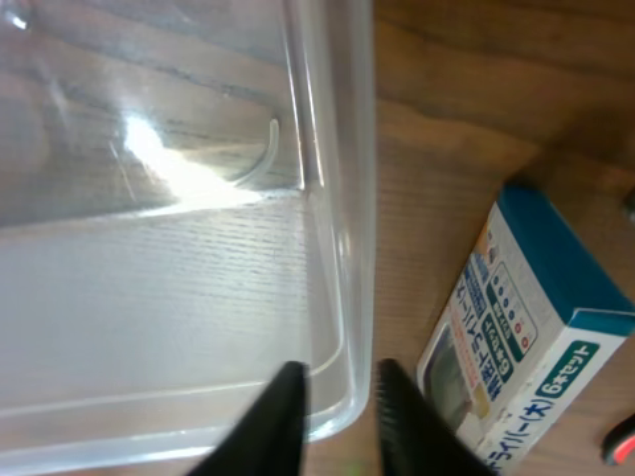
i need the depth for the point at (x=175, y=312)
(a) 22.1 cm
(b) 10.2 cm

a

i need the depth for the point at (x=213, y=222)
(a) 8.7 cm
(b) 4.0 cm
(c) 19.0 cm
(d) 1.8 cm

c

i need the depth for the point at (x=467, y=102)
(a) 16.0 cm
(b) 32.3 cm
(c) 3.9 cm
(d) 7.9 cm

a

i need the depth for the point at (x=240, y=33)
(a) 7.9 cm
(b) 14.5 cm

b

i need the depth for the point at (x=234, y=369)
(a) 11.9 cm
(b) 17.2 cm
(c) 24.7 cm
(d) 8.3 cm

c

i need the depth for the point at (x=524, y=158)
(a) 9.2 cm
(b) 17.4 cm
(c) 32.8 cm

b

